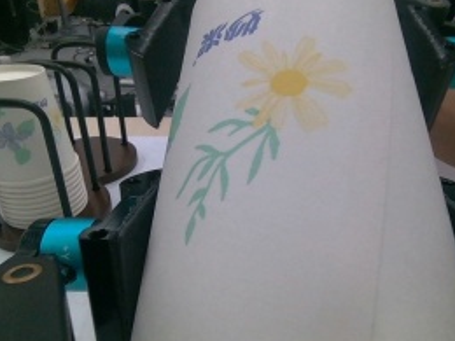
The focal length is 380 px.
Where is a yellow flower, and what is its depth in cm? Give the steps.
Position in the image: (289, 77)
Edge pixels: (246, 81), (348, 85)
Size in pixels = √((348 - 246)² + (85 - 81)²) = 102 px
Actual size ≈ 2.1 cm
Depth = focal length · actual size / size in pixels = 380 · 2.1 / 102 = 7.8 cm
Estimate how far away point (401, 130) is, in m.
0.076
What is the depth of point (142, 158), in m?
0.467
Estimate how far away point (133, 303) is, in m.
0.081
